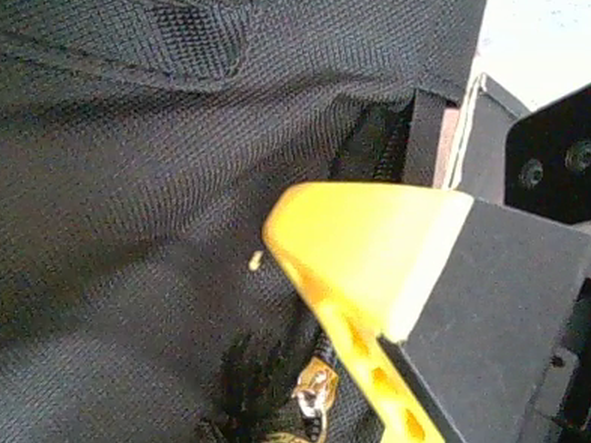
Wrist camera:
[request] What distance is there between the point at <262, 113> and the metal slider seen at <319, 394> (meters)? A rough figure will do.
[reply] 0.06m
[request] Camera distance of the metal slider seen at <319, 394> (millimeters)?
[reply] 128mm
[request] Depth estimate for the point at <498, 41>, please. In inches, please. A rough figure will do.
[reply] 16in
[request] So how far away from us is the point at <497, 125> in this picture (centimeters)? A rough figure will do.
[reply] 37cm
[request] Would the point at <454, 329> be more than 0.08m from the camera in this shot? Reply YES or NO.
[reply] YES
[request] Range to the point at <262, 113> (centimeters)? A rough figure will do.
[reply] 11cm
